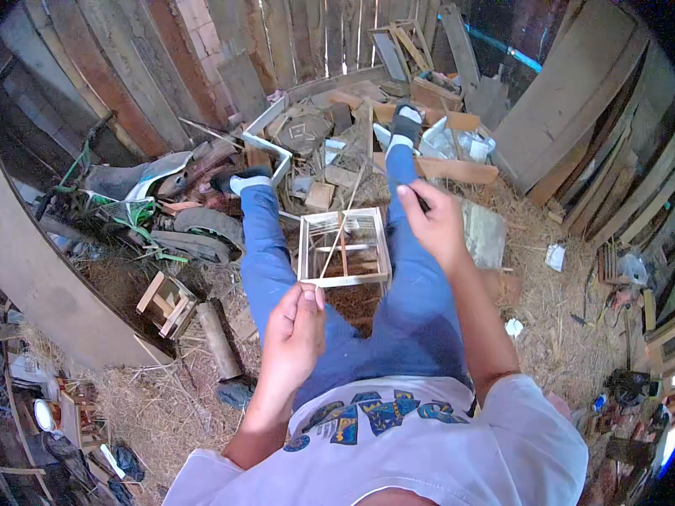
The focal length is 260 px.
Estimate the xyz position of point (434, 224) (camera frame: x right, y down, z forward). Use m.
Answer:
(0.132, -0.038, 0.336)

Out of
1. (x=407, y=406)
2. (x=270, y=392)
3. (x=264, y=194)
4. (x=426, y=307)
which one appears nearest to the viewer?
(x=270, y=392)

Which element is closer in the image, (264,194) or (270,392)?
(270,392)

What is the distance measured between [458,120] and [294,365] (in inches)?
55.14

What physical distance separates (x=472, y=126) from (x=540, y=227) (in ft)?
2.145

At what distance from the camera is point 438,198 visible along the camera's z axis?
332 millimetres

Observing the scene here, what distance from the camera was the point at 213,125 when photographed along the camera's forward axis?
1186 millimetres

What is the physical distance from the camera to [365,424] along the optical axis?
0.858 feet

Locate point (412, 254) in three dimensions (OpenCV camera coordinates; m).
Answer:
(0.174, 0.002, 0.589)

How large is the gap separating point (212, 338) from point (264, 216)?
0.486 metres

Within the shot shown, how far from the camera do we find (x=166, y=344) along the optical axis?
87.9cm

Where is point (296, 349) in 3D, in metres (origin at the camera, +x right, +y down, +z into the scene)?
(-0.042, 0.102, 0.259)

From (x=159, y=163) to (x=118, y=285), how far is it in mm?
658

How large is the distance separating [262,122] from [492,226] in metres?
1.083

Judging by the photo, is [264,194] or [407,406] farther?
[264,194]

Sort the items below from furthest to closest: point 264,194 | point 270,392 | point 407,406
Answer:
point 264,194 > point 407,406 > point 270,392

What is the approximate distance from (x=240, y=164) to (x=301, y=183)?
33.0cm

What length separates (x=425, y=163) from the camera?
1.016 m

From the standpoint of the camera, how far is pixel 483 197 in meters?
1.043

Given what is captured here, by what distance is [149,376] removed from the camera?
0.806 metres

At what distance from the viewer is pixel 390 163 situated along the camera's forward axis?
3.036 feet

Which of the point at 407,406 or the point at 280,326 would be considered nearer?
the point at 280,326

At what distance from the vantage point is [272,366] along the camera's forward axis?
255mm
